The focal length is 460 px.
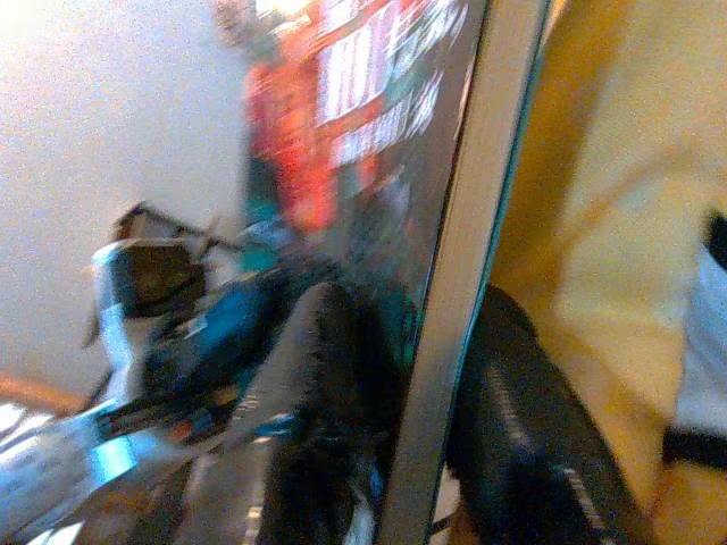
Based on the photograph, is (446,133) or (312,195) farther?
(312,195)

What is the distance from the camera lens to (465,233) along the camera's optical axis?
0.215ft

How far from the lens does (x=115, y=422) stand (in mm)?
228

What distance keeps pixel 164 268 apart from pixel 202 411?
8.0cm

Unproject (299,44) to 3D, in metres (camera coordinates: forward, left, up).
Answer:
(0.154, 0.022, 0.074)

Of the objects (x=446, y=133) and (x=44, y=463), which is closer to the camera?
(x=446, y=133)

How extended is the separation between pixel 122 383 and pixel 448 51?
0.718 ft

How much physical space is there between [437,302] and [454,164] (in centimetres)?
2.0

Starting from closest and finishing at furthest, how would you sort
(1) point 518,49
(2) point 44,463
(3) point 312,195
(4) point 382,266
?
(1) point 518,49 → (4) point 382,266 → (3) point 312,195 → (2) point 44,463

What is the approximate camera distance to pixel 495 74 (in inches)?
2.53

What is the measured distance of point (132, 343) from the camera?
0.227 meters

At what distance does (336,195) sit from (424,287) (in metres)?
0.067

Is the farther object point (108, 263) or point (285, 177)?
point (108, 263)

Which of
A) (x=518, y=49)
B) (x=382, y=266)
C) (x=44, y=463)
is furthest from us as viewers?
(x=44, y=463)

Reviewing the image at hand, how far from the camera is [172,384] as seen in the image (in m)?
0.218

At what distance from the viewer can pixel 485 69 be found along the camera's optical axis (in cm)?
6.4

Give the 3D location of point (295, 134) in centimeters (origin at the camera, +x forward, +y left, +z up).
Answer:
(15.9, 2.4, 4.5)

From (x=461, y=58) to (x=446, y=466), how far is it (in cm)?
6.3

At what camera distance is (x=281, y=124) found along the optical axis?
0.560 feet

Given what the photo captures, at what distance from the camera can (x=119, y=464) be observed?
23.4 centimetres

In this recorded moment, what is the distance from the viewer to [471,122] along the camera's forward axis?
65 millimetres

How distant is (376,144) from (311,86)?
0.048 m

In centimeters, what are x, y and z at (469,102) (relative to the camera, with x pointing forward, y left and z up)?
(6.5, -1.5, 2.3)
